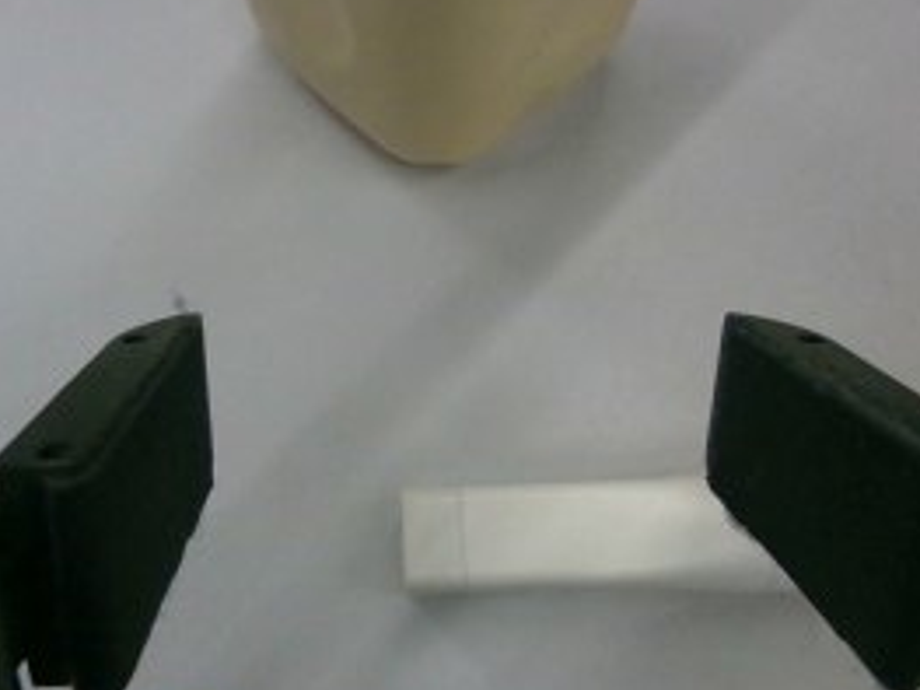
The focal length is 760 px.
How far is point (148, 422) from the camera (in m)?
0.082
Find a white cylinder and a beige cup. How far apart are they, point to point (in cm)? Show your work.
White cylinder: pixel (585, 537), depth ≈ 14.6 cm
Beige cup: pixel (449, 8), depth ≈ 14.3 cm
Difference in the image plane ≈ 10.4 cm
Depth difference = 14.6 - 14.3 = 0.3 cm
Distance = sqrt(difference in the image plane^2 + depth difference^2) = sqrt(10.4^2 + 0.3^2) = 10.4 cm
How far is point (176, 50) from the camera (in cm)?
22.0
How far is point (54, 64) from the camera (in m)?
0.218
